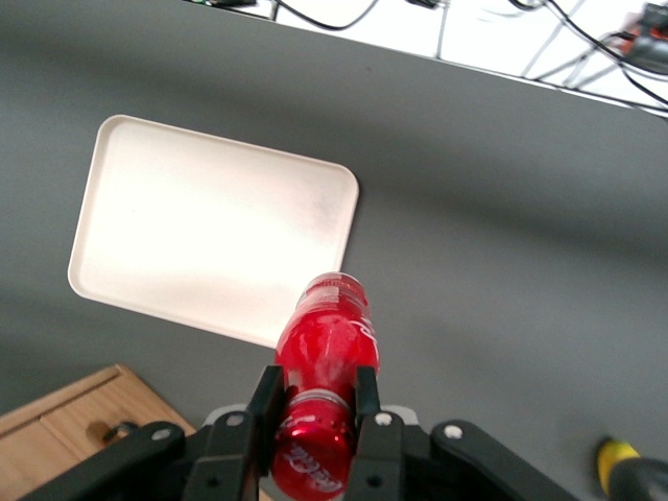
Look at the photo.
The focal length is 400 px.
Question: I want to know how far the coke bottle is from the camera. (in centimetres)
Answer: 16.2

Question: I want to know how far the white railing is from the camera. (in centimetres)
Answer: not in view

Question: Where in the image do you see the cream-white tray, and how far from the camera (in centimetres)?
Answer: (209, 230), 57.3 centimeters

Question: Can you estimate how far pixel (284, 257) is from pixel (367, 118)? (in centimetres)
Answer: 22.6

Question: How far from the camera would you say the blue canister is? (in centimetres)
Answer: blue canister not visible

